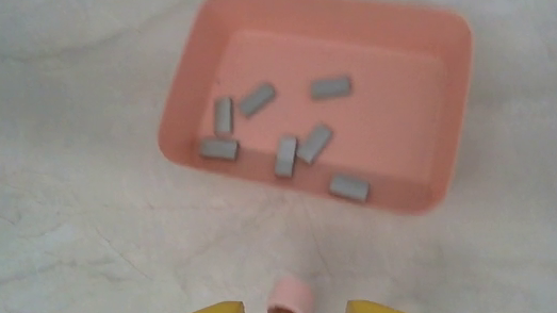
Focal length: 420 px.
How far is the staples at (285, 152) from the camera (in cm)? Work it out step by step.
Real size: about 2.9 cm
Edge pixels: (282, 177), (288, 136)
Apparent size = sqrt((288 - 282)^2 + (177 - 136)^2) = 41 px
Depth = focal length * real size / apparent size = 420 * 2.9 / 41 = 29.7 cm
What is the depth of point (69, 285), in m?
0.298
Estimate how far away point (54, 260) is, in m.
0.305
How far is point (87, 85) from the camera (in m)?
0.340
